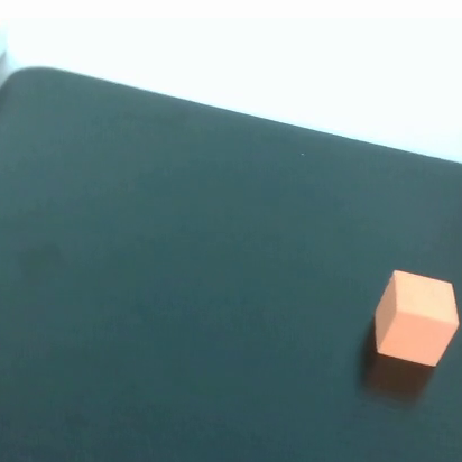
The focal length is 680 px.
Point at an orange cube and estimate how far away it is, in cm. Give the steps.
Location: (417, 317)
Endpoints: (406, 360), (427, 277)
Size in pixels = √((427 − 406)² + (360 − 277)²) = 86 px
Real size ≈ 5.2 cm
Depth = focal length × real size ÷ size in pixels = 680 × 5.2 ÷ 86 = 41.1 cm
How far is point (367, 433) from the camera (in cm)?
35.7
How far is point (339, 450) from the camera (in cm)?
34.5
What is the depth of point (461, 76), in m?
0.58
